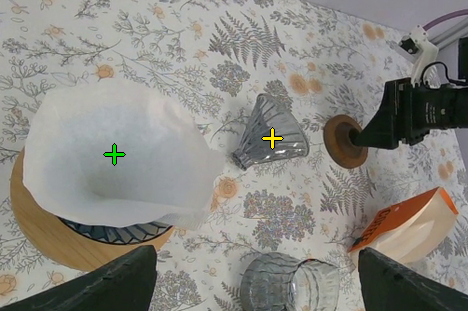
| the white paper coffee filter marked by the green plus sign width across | 107 mm |
